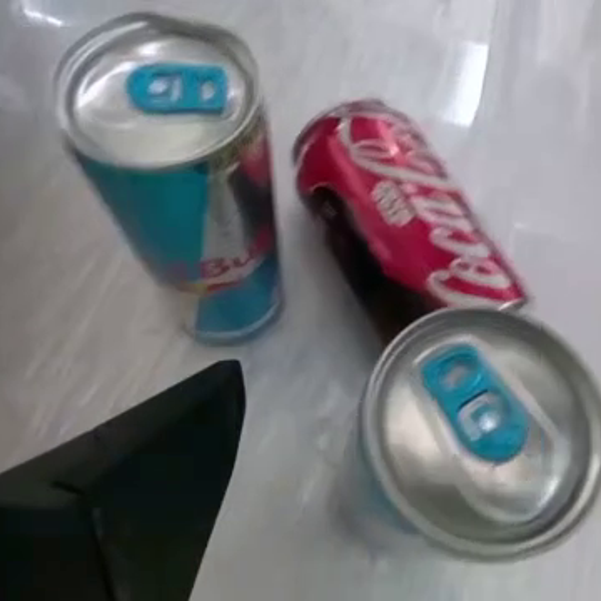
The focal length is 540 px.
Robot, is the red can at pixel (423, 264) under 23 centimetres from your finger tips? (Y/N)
Y
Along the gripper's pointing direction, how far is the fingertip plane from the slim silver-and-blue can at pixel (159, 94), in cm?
Close to 4.9 centimetres.
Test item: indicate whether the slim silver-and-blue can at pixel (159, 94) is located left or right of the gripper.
Left for the slim silver-and-blue can at pixel (159, 94).
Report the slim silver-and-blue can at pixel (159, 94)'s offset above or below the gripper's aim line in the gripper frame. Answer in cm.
You'd move 5.7 centimetres up.
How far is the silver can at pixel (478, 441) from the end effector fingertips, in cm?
About 1.3 centimetres straight-line.
